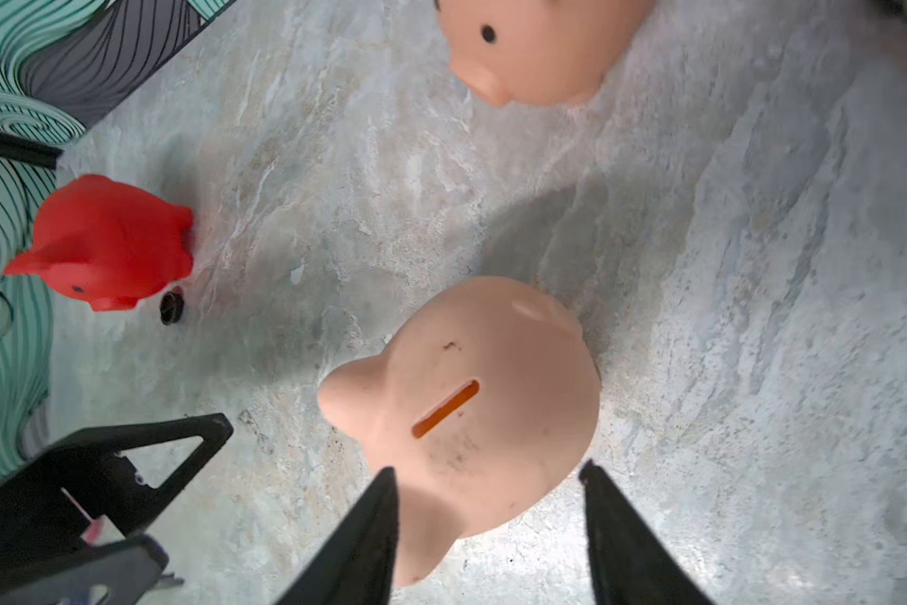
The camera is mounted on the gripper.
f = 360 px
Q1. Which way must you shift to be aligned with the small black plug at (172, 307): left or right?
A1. left

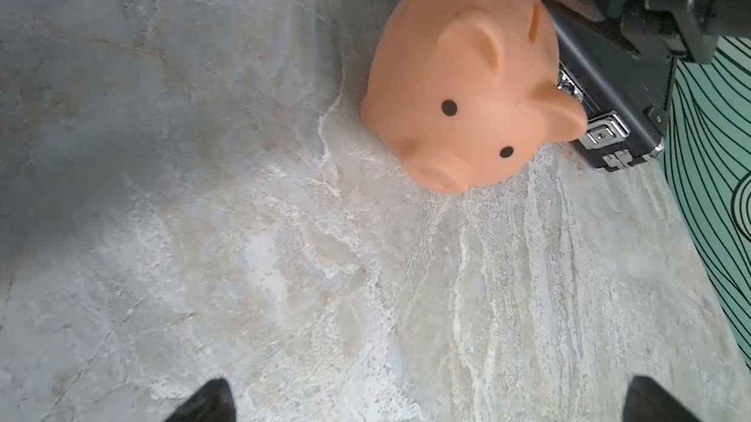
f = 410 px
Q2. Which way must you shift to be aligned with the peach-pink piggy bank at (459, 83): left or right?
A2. right

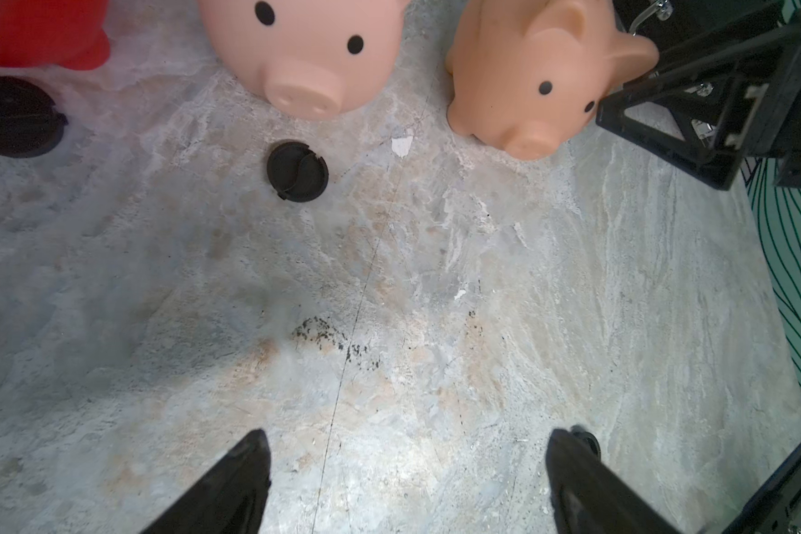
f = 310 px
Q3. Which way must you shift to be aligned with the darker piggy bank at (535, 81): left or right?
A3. right

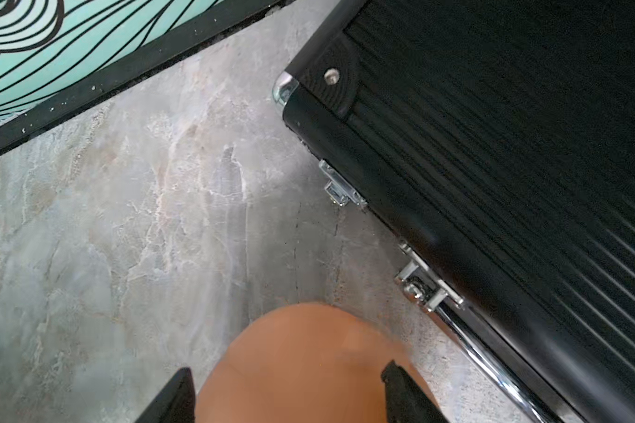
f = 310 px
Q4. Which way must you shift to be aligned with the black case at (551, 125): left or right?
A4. right

